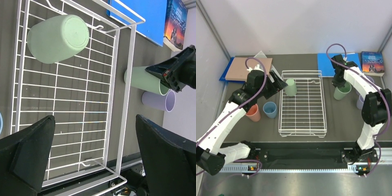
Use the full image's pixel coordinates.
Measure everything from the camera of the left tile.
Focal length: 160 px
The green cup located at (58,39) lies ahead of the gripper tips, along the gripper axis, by 5.4 inches.
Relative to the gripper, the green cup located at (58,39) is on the left.
